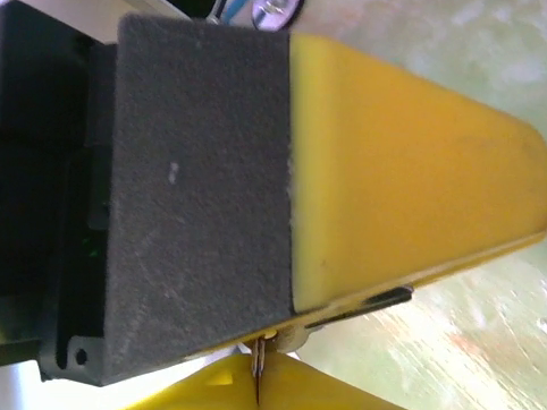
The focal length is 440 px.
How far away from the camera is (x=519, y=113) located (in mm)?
177

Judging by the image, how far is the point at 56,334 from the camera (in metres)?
0.080

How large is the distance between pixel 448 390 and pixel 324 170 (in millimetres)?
167

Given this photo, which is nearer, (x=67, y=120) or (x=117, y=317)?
(x=117, y=317)

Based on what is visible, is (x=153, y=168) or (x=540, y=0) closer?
(x=153, y=168)

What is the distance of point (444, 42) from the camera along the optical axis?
0.202 m

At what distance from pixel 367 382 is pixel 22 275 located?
0.171m

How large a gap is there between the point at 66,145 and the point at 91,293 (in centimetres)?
2.9

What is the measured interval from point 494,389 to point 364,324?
5.9 centimetres

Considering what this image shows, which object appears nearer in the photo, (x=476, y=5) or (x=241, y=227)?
(x=241, y=227)

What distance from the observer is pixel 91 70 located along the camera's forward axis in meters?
0.084

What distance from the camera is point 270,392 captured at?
0.073 metres

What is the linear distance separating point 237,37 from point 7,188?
49mm

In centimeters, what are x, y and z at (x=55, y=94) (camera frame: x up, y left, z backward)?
(2.0, 4.0, -7.9)

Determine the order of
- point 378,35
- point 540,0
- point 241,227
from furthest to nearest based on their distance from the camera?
point 378,35, point 540,0, point 241,227

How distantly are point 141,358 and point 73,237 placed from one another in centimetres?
3.6

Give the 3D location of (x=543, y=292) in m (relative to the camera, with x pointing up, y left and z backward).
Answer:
(-0.032, -0.097, -0.165)

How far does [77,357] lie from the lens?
0.257ft

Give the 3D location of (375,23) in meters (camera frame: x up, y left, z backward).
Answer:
(0.094, -0.052, -0.230)

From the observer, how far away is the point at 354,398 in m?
0.071

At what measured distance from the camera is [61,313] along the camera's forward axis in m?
0.080

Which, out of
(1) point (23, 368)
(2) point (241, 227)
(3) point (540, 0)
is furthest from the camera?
(1) point (23, 368)

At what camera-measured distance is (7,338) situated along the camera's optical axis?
3.17 inches
